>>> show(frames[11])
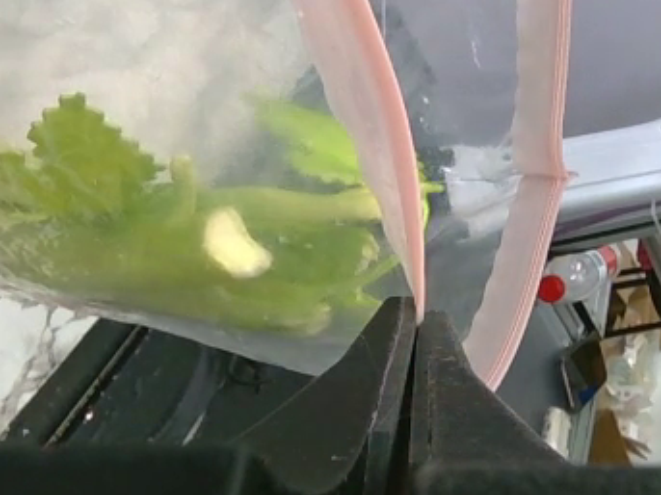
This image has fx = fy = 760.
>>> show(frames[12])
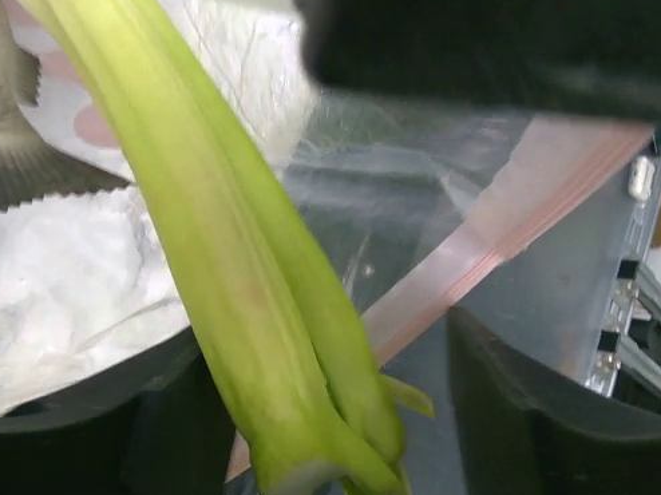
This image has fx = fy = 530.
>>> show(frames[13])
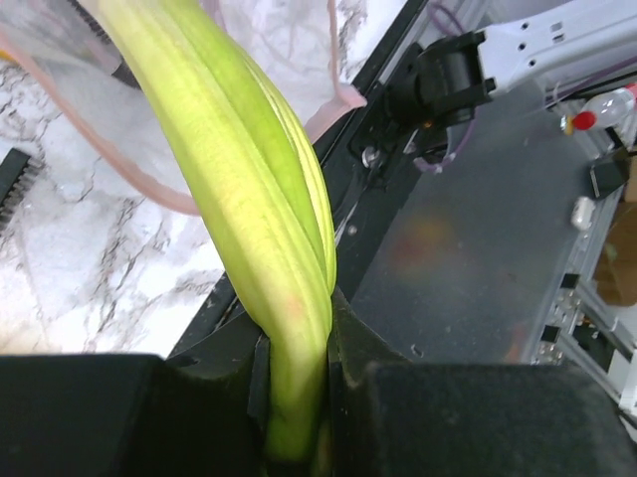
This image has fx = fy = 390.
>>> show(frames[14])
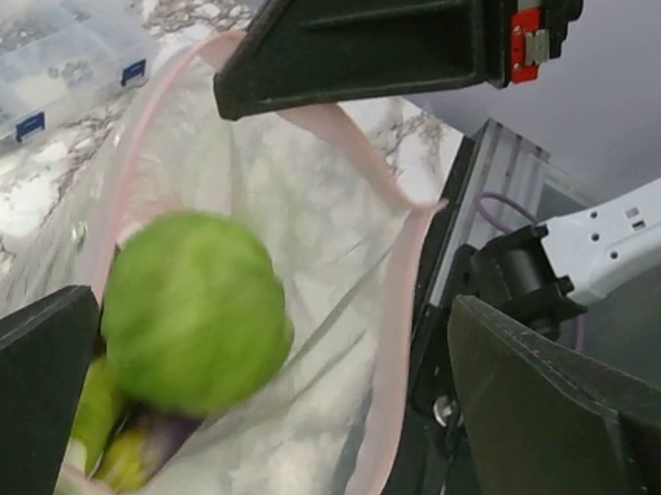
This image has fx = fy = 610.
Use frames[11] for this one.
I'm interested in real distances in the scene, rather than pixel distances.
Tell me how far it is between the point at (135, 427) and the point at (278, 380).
11.7 centimetres.
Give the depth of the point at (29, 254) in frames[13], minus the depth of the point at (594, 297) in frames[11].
-65.6 centimetres.
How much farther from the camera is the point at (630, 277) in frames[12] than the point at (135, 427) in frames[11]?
25.8 centimetres.
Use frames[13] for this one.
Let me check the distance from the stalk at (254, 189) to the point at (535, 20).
38.8 centimetres.
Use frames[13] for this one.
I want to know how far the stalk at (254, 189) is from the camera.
9.2 centimetres.
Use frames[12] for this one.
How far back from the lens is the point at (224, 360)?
9.6 centimetres.
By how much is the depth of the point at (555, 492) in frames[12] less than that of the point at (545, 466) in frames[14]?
3.5 centimetres.
